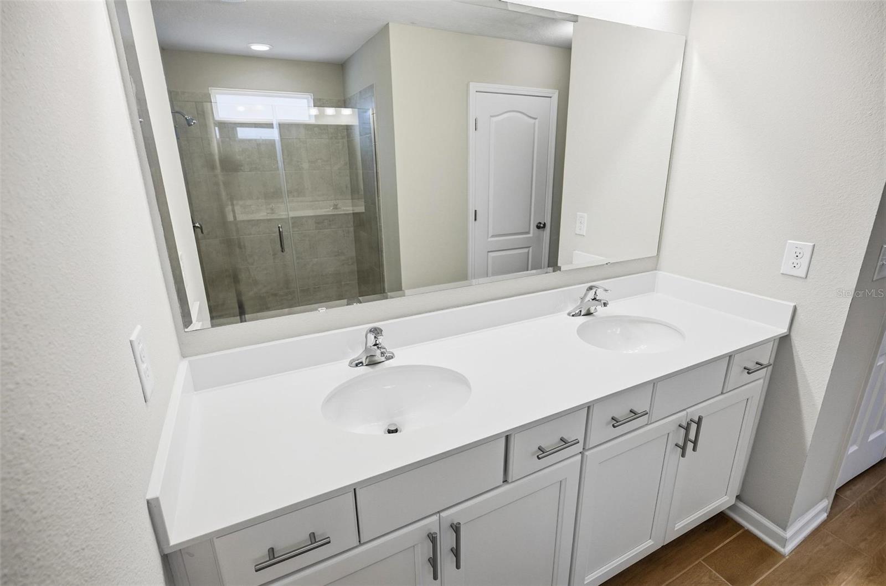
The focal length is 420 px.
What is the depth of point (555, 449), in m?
1.09
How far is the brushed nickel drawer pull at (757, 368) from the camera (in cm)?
147.5
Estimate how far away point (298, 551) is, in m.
0.82
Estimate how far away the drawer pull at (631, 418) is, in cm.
120.9
